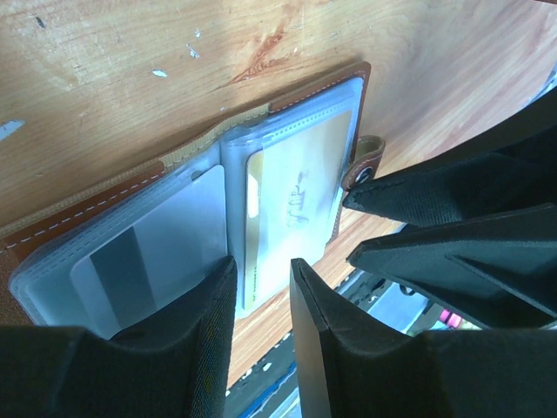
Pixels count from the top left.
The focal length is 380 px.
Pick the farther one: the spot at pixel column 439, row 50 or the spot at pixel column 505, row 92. The spot at pixel column 505, row 92.
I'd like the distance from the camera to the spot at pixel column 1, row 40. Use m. Roughly 0.066 m.
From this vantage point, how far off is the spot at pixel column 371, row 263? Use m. Roughly 0.156 m.
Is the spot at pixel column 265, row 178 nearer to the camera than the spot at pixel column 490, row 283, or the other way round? The spot at pixel column 265, row 178.
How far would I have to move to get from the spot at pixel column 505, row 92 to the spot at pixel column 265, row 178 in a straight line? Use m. Roughly 0.349 m.
